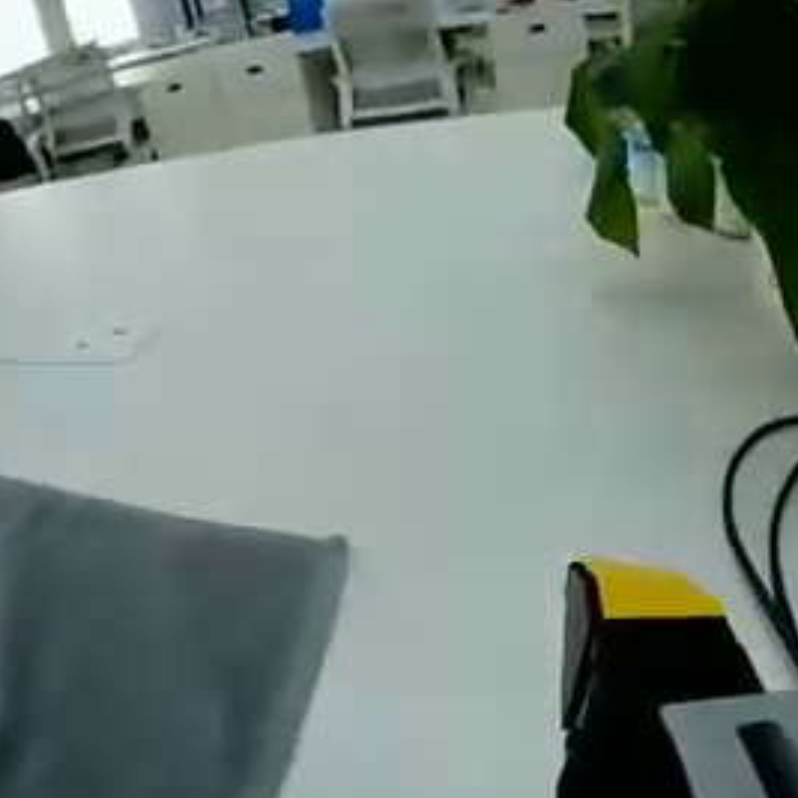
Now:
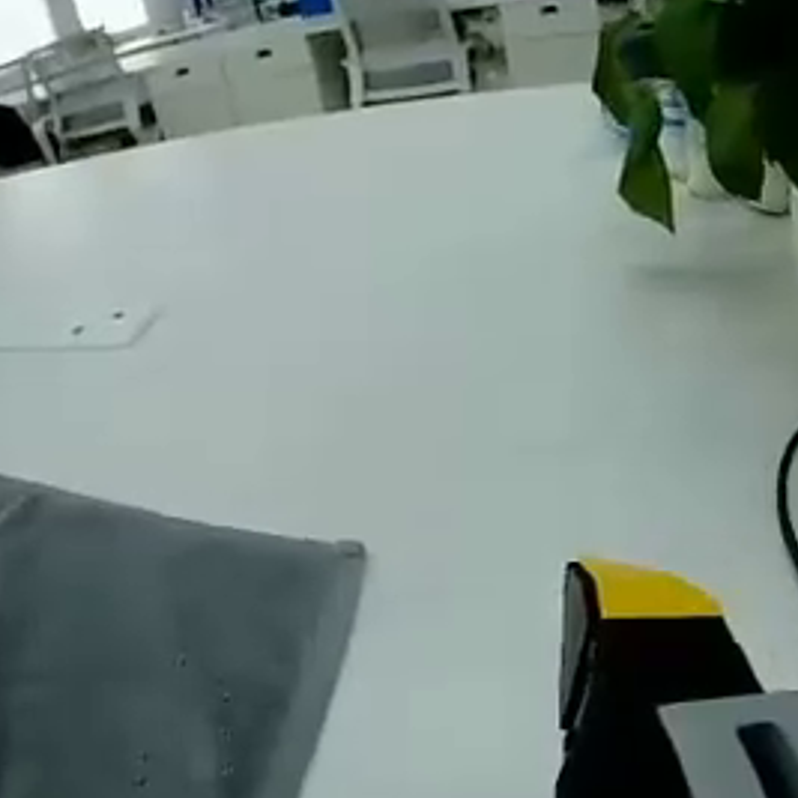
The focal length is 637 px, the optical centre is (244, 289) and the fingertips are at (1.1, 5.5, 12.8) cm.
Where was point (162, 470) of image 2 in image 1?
[165, 473]
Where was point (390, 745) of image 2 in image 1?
[371, 721]
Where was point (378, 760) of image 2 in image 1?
[361, 735]
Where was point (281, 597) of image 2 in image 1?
[272, 588]
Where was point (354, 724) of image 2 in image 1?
[339, 712]
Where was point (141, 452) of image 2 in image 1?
[144, 458]
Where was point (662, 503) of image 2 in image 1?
[618, 507]
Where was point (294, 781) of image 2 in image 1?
[285, 755]
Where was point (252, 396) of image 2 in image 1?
[245, 406]
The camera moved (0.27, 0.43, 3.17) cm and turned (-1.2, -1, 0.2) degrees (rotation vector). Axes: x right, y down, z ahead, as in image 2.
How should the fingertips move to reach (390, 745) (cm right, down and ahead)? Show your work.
In image 1: (371, 721)
Lens distortion: too large to triangulate
Estimated depth ≈ 16.4 cm
Right of the camera ≈ 4.7 cm
Down from the camera ≈ 14.9 cm
Offset = (right, down, depth) - fingertips = (4.7, 14.9, 16.4) - (1.1, 5.5, 12.8) = (3.6, 9.4, 3.6) cm
If I closed now, would that point be between the fingertips? no
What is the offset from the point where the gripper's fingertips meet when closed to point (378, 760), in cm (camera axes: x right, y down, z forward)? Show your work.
In image 1: (361, 735)
Lens distortion: too large to triangulate
Estimated depth ≈ 16.0 cm
Right of the camera ≈ 4.3 cm
Down from the camera ≈ 15.2 cm
Offset = (right, down, depth) - fingertips = (4.3, 15.2, 16.0) - (1.1, 5.5, 12.8) = (3.2, 9.7, 3.2) cm
If I closed now, would that point be between the fingertips? no
